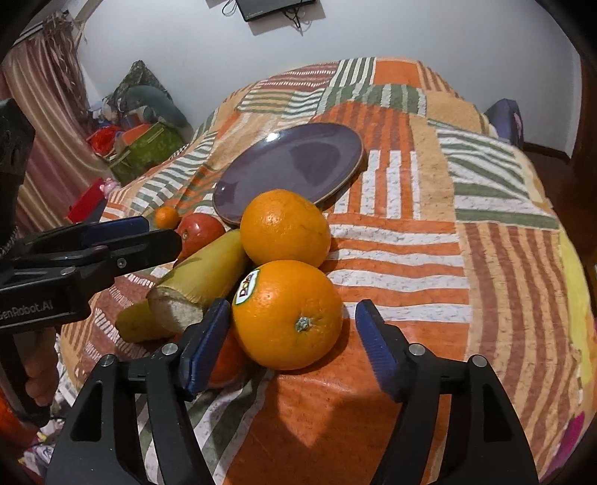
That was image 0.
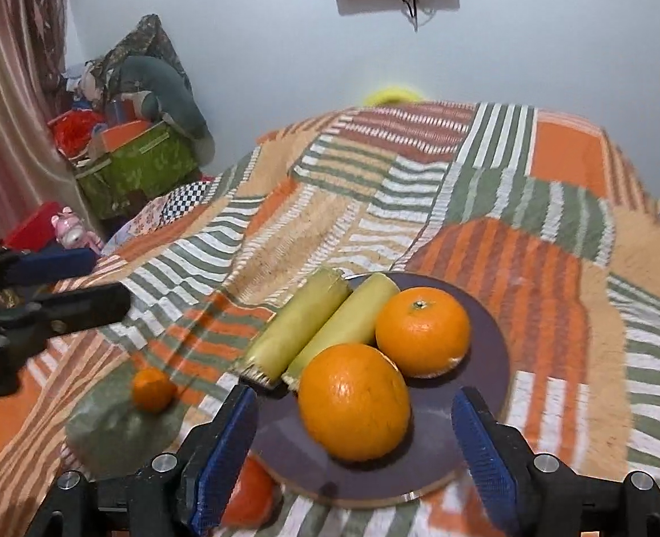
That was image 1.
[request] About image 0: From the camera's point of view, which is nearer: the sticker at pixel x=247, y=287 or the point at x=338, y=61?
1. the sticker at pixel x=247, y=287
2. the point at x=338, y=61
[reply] 1.
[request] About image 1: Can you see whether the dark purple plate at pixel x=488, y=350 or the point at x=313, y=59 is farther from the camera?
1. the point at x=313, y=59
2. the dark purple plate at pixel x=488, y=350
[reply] 1.
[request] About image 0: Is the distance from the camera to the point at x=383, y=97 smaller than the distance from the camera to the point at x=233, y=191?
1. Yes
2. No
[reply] 2.
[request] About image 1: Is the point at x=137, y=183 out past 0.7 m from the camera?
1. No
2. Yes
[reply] 2.
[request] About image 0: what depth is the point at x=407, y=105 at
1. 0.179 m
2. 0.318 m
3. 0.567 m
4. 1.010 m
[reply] 2.
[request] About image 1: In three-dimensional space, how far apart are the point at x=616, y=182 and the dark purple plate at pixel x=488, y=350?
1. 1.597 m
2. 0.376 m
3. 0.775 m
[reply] 2.
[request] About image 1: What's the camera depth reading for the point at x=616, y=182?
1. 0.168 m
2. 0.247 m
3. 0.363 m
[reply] 3.
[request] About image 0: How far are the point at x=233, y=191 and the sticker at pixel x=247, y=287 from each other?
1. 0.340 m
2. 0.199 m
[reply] 2.
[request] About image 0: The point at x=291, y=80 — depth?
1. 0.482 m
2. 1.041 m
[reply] 1.
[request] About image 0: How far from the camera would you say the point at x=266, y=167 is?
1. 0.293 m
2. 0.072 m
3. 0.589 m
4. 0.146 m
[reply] 1.
